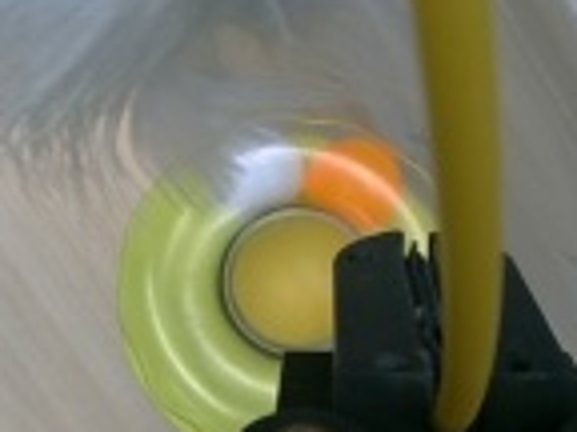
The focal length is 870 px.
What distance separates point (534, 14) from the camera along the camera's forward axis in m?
0.210

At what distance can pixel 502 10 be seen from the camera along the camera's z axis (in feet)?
0.726

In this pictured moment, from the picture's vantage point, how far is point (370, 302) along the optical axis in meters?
0.098

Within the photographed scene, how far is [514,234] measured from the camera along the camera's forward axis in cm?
29.3

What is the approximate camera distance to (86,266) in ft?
1.249

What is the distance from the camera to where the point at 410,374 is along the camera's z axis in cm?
8.1

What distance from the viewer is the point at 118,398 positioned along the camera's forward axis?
1.248 ft

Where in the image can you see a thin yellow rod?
(450, 70)

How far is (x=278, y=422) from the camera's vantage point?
0.077 metres
